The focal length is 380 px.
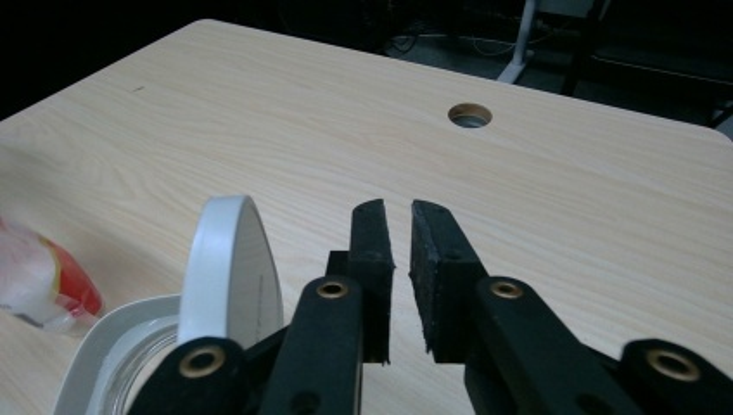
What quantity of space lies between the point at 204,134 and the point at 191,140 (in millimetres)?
18

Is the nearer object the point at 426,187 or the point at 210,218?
the point at 210,218

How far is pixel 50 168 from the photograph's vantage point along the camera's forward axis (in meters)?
0.424

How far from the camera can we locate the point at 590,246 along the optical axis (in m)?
0.304

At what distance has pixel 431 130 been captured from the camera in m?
0.418

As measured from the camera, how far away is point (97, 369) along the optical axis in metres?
0.177

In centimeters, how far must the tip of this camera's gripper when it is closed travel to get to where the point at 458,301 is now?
3.9

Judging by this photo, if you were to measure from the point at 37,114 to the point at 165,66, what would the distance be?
0.176 metres

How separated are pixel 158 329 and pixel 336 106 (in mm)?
336

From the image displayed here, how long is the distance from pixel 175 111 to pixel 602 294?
0.505 metres

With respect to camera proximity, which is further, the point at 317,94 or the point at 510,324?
the point at 317,94

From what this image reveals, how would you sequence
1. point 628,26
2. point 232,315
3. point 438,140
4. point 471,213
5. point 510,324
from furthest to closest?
point 628,26, point 438,140, point 471,213, point 232,315, point 510,324

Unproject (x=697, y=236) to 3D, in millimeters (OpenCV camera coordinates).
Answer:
(270, 24, 304)

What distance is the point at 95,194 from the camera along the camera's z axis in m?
0.389

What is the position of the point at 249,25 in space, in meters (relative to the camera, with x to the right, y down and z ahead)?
(-0.464, -0.729, 1.495)

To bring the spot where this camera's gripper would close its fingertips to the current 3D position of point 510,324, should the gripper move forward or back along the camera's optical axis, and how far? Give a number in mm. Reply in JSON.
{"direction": "back", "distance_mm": 52}

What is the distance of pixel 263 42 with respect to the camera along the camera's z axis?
59.4cm

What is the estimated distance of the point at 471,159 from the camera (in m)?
0.382

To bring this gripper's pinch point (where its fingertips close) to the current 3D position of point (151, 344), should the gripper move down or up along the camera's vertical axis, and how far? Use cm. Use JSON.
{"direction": "down", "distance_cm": 6.5}

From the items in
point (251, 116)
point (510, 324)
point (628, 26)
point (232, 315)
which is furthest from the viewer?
point (628, 26)

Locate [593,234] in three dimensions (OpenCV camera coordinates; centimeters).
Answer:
(19.1, 2.3, 31.3)

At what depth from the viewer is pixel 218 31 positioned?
25.03 inches

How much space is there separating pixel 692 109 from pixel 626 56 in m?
0.495

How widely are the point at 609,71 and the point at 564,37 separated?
0.826 meters

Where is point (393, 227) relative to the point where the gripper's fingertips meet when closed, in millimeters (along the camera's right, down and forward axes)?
(15, 11, 219)

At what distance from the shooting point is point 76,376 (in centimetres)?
16.6

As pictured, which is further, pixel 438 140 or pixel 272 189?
pixel 438 140
